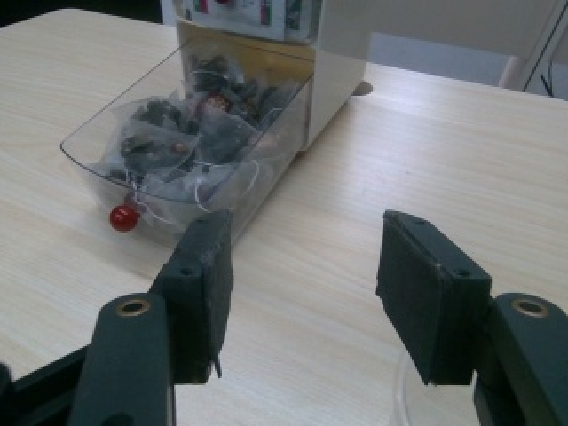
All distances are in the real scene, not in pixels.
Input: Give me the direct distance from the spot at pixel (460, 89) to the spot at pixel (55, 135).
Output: approx. 45.2 cm
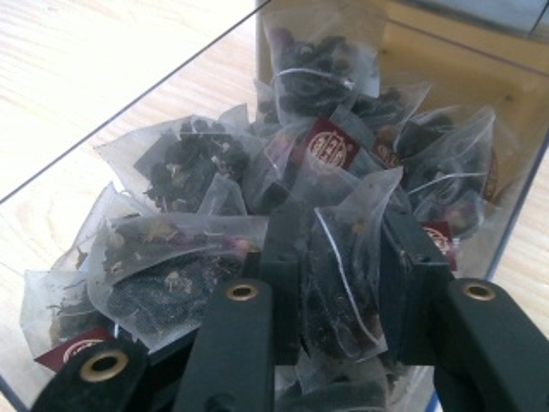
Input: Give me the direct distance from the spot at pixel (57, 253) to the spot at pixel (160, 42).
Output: approx. 19.7 cm
